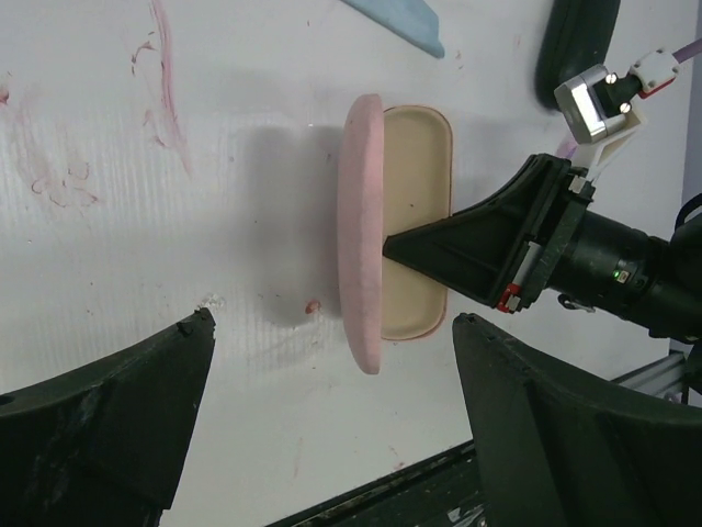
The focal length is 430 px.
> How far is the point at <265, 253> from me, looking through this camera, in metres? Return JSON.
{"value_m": 0.289}
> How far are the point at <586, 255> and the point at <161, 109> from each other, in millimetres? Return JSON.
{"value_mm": 265}
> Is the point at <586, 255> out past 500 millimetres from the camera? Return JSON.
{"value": false}
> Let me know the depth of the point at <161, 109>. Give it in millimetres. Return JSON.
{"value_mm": 246}
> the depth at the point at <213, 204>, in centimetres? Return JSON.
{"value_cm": 26.7}
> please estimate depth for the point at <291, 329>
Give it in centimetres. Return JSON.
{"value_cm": 30.5}
